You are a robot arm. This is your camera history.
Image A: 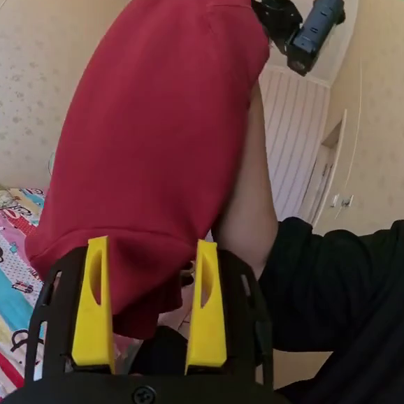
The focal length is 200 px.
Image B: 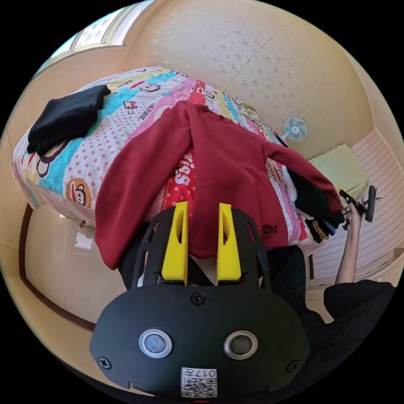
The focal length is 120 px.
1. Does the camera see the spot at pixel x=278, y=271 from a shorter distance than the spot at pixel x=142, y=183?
nope
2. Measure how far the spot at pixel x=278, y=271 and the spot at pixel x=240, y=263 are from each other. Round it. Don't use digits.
sixty-one centimetres
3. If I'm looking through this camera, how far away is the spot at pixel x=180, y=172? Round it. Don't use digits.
twenty-eight centimetres
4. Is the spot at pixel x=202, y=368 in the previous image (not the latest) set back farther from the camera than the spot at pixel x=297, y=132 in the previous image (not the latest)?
nope
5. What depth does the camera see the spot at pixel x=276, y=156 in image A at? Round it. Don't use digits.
two hundred eighty-one centimetres
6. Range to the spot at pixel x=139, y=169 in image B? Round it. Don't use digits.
twenty-two centimetres
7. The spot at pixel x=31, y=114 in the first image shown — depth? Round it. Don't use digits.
one hundred twenty-nine centimetres
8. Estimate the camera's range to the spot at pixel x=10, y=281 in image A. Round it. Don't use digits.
forty-four centimetres
